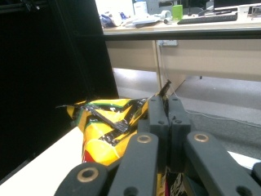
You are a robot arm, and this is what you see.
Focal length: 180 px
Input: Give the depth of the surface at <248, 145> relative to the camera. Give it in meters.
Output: I'd estimate 1.132 meters.
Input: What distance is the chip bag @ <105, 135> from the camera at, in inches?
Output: I'd say 4.9 inches.
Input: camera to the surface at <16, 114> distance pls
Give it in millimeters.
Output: Somewhere near 1198 millimeters.
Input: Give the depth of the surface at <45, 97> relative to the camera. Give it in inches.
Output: 52.2 inches.
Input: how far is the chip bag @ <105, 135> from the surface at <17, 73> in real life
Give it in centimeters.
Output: approx 125.7 centimeters
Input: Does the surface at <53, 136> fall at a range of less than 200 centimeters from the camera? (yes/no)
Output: Yes.
